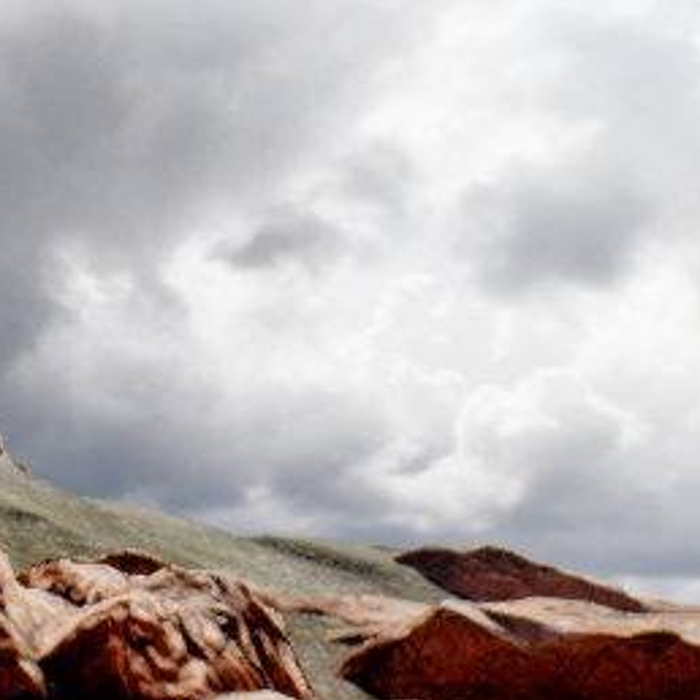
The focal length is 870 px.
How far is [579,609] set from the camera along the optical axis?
2508 inches

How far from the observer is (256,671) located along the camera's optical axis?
4218 centimetres

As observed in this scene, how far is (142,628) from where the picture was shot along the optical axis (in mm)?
38372

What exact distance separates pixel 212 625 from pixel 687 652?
25.7 meters

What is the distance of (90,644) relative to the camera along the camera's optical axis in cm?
3614

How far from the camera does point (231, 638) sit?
42.1 metres

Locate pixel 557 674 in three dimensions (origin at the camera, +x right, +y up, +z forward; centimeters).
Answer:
(990, -1667, 5309)

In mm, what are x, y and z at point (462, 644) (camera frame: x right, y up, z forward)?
(5139, -15655, 53328)

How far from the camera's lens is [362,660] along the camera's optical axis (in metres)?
56.0

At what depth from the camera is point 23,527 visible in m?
70.1

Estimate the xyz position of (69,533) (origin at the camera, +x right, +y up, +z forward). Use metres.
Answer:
(-24.27, -15.27, 72.79)

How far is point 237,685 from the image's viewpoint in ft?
132

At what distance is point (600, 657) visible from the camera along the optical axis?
174 feet
